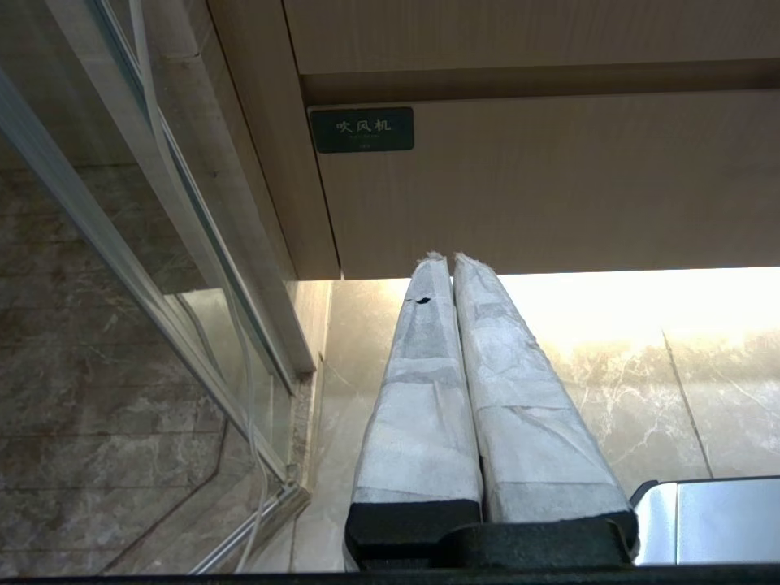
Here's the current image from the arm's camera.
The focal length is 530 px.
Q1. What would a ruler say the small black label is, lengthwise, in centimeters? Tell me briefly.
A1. The maximum extent of the small black label is roughly 9.8 centimetres.

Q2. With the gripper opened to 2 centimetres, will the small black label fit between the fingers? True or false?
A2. false

